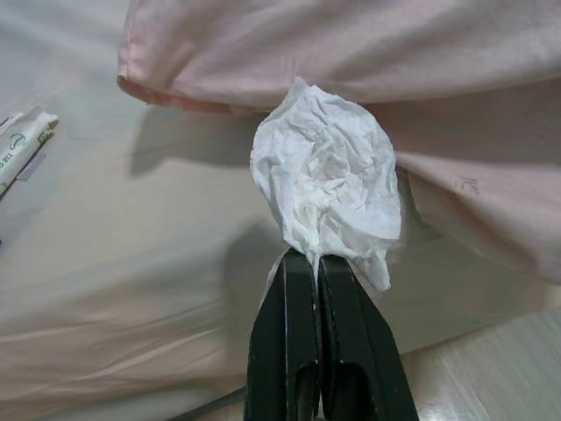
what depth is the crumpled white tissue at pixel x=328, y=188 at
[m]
Roughly 0.113 m.
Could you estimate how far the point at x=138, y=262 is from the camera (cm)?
Roughly 20.0 cm.
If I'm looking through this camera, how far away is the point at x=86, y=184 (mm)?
Roughly 231 mm.
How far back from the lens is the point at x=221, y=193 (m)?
Roughly 0.214 m.
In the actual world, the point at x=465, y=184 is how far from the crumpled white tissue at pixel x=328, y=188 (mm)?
Roughly 94 mm.
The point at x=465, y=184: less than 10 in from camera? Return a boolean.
True
